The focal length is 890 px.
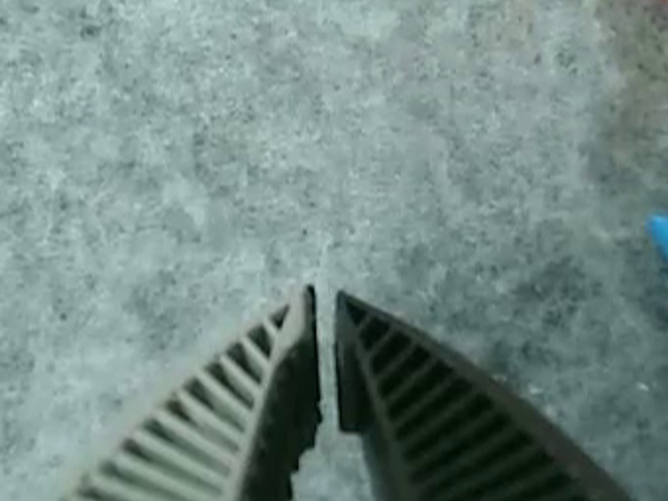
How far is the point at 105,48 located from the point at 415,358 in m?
0.093

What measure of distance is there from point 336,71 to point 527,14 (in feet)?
0.115

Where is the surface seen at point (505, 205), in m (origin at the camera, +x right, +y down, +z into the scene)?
(0.029, -0.007, 0.146)

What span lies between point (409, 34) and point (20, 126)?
7.5 centimetres

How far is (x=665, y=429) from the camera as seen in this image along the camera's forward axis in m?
0.135

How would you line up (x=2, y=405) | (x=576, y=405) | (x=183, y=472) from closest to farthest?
(x=183, y=472), (x=576, y=405), (x=2, y=405)

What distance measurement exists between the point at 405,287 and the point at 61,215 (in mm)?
65

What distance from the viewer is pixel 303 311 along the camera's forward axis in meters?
0.126

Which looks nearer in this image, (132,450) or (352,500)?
(132,450)

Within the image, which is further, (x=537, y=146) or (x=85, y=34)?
(x=85, y=34)

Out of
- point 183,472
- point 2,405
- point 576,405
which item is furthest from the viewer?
point 2,405

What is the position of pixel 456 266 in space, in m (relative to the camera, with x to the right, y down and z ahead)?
(0.020, 0.003, 0.147)

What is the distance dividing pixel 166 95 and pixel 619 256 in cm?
8.6

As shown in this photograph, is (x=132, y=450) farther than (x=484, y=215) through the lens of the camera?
No

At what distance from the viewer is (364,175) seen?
0.503 ft

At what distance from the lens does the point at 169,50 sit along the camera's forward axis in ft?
0.545

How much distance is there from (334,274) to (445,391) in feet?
0.164

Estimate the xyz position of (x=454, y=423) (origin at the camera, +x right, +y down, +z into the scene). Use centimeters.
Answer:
(1.4, 1.9, 10.0)

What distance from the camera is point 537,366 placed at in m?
0.141

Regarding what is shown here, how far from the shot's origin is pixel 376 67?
15.6cm

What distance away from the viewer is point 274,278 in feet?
0.505

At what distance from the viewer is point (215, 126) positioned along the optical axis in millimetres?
161

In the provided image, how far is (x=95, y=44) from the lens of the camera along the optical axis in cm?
17.0
